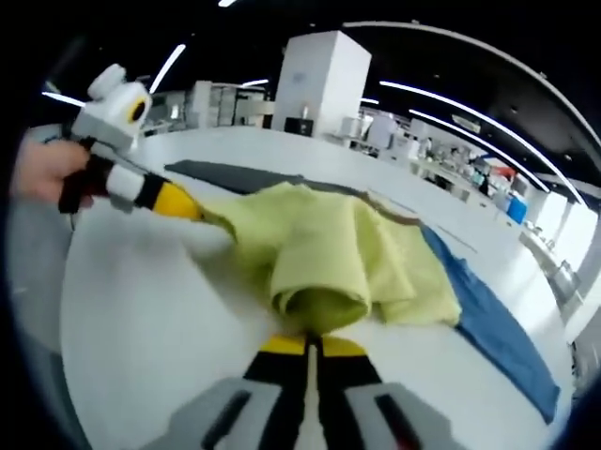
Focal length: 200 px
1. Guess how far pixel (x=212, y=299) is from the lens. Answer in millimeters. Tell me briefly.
Pixel (x=212, y=299) has a depth from the camera of 135 mm.
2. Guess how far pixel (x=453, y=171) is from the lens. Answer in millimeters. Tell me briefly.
Pixel (x=453, y=171) has a depth from the camera of 4304 mm.
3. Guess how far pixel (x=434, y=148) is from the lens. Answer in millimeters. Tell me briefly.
Pixel (x=434, y=148) has a depth from the camera of 5099 mm.
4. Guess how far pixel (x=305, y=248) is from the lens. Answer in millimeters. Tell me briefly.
Pixel (x=305, y=248) has a depth from the camera of 105 mm.
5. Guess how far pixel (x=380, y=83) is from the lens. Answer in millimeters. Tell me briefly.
Pixel (x=380, y=83) has a depth from the camera of 3795 mm.
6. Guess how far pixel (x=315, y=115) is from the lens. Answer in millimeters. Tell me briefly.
Pixel (x=315, y=115) has a depth from the camera of 2377 mm.
